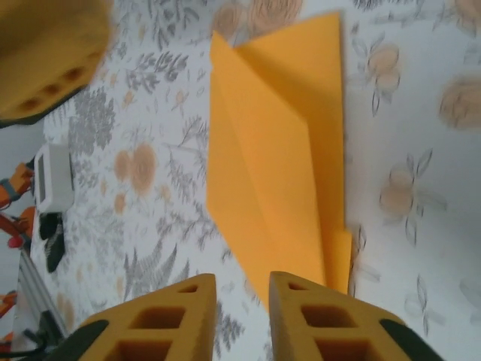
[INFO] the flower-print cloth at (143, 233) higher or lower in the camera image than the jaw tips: higher
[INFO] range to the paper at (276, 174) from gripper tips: 6.7cm
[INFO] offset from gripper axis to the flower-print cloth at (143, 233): 8.9cm left; 8.8cm down
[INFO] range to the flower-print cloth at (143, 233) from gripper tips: 19.4cm
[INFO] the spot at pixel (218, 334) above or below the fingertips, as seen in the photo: below
